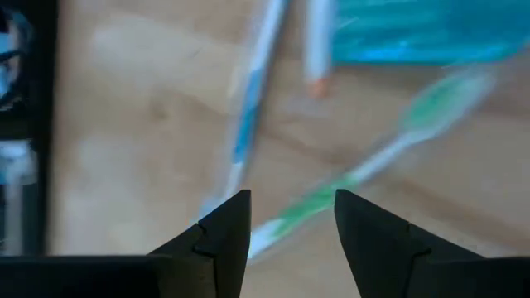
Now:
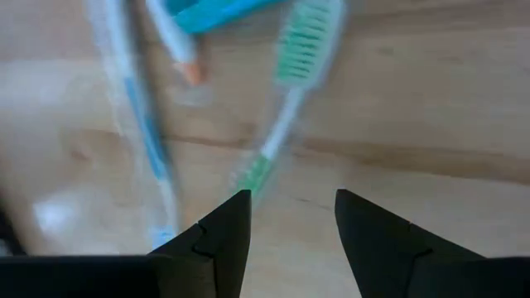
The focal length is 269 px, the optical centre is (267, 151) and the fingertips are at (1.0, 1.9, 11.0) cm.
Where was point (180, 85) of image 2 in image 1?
[294, 94]
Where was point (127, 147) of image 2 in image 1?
[222, 126]
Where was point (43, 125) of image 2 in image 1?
[141, 78]
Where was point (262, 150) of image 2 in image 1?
[352, 172]
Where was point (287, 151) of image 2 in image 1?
[376, 181]
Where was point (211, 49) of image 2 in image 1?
[343, 78]
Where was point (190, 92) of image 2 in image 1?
[302, 103]
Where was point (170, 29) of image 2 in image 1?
[320, 49]
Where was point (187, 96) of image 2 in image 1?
[296, 105]
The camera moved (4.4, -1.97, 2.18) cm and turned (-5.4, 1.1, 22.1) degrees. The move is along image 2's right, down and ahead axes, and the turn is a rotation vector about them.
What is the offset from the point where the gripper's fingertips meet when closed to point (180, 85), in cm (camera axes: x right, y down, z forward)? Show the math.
In image 1: (294, 94)
Lens distortion: small
Without the rotation = (294, 94) rotated by (5.4, -1.1, -22.1) degrees = (261, 62)
Shift in x = 261 - 180 = 81 px
Pixels from centre = 261 - 267 = -6 px
Depth = (focal length · move right - pixels from centre · move ahead) / shift = (269 · 4.4 - (-6) · 2.18) / 81 = (1183.6 - (-13.08)) / 81 = 1196.68 / 81 = 14.8 cm
Right of the camera = (x - centre x) · depth / focal length = (180 - 267) · 14.8 / 269 = -4.8 cm
Down from the camera = (y - centre y) · depth / focal length = (85 - 151) · 14.8 / 269 = -3.6 cm
From the fingertips = (right, down, depth) - fingertips = (-4.8, -3.6, 14.8) - (1.0, 1.9, 11.0) = (-5.8, -5.5, 3.8) cm
Between the fingers? no
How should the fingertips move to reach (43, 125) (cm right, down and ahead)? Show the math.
In image 1: (141, 78)
Lens distortion: small
Without the rotation = (141, 78) rotated by (5.4, -1.1, -22.1) degrees = (108, 106)
Shift in x = 108 - 43 = 65 px
Pixels from centre = 108 - 267 = -159 px
Depth = (focal length · move right - pixels from centre · move ahead) / shift = (269 · 4.4 - (-159) · 2.18) / 65 = (1183.6 - (-346.62)) / 65 = 1530.22 / 65 = 23.5 cm
Right of the camera ≈ -19.8 cm
Down from the camera ≈ -2.3 cm
From the fingertips = (right, down, depth) - fingertips = (-19.8, -2.3, 23.5) - (1.0, 1.9, 11.0) = (-20.8, -4.2, 12.5) cm
Between the fingers? no
